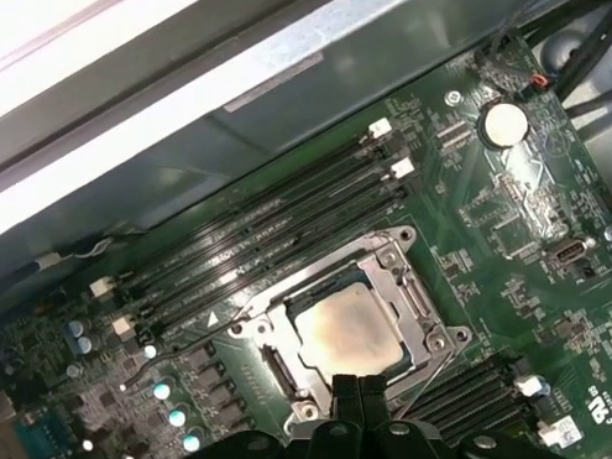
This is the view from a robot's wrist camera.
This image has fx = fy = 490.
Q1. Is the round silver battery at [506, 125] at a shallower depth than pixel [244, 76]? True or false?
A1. False.

